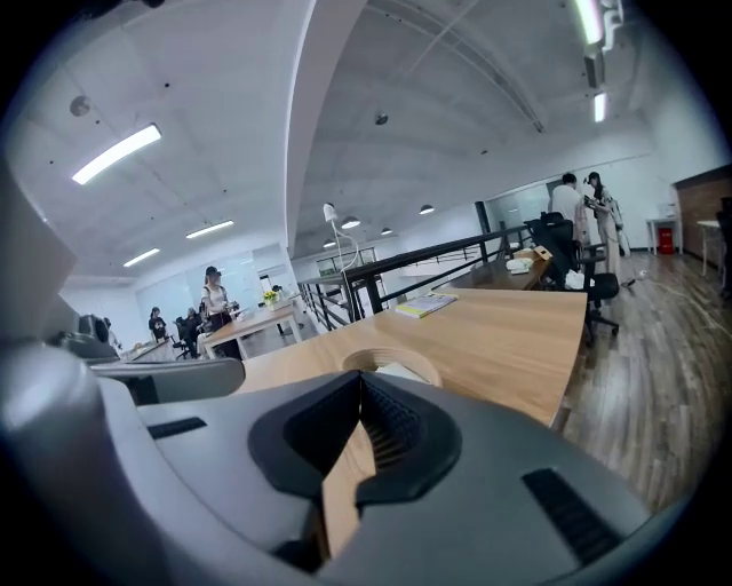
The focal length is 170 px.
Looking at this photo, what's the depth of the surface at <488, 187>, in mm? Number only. 3756
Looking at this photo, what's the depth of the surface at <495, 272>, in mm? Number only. 1033
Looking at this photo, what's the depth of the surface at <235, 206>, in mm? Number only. 3233
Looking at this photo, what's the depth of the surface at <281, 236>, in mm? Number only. 4862
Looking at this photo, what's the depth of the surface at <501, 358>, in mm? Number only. 310
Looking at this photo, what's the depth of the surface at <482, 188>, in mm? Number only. 3877
